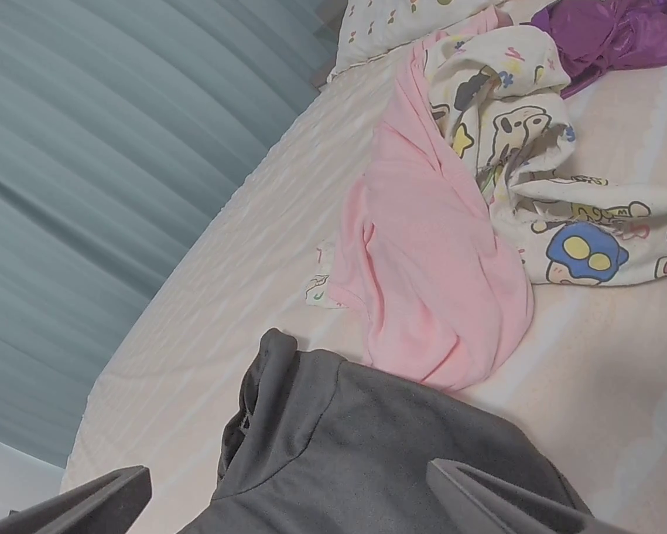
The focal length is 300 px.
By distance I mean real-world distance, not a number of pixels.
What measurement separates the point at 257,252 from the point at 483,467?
1.469 ft

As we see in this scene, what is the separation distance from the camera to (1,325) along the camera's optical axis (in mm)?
989

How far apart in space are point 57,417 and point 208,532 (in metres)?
2.073

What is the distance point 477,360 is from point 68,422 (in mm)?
2286

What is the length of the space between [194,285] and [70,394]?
4.957 ft

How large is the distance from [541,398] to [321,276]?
0.735 ft

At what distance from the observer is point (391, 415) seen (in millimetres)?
152

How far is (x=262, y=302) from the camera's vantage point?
1.251 ft

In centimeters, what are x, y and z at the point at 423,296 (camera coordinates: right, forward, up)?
(5.2, 17.5, -1.6)

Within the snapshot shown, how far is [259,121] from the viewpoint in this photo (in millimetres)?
1302

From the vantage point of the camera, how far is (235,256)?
57.6 centimetres

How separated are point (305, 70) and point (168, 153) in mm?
731

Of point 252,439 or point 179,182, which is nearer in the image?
point 252,439

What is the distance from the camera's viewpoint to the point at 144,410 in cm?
44.6

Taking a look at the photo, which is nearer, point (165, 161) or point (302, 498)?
point (302, 498)

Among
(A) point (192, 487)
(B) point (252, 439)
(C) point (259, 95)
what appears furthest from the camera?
(C) point (259, 95)

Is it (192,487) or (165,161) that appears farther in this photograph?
(165,161)

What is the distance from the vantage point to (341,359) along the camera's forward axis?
0.658ft

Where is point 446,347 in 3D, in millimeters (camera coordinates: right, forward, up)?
(63, 162, -42)

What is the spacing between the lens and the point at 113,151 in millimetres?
1061

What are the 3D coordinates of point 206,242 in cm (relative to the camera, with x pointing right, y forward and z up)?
(-37.5, 86.1, 7.9)

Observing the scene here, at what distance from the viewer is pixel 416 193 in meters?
0.190

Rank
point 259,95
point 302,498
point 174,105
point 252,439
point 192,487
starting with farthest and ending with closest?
point 259,95, point 174,105, point 192,487, point 252,439, point 302,498
